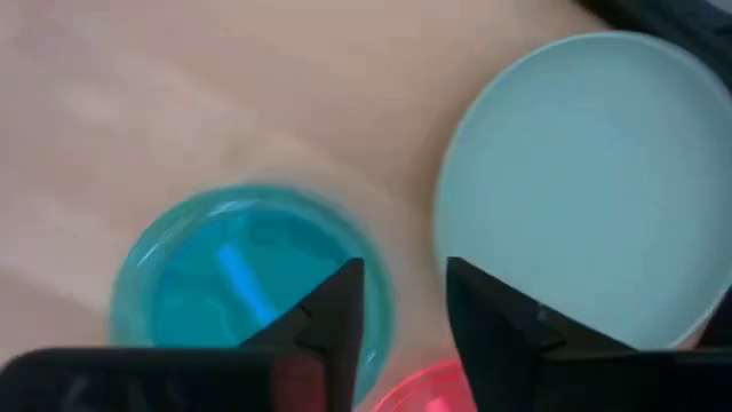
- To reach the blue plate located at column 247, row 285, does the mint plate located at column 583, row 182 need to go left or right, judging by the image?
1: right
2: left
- 2
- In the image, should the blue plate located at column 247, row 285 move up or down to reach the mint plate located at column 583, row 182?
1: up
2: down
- 1
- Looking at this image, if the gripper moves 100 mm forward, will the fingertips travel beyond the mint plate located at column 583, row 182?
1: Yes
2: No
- 2
